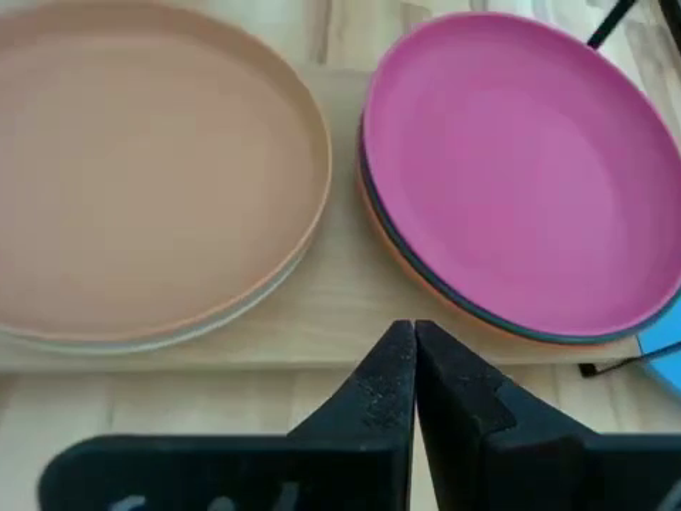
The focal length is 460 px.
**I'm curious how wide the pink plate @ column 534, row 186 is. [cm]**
roughly 19.2 cm

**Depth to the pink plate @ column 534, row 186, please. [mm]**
roughly 262 mm

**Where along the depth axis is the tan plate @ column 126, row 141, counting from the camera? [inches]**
roughly 9.5 in

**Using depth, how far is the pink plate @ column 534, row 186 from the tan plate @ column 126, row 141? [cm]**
roughly 22.4 cm

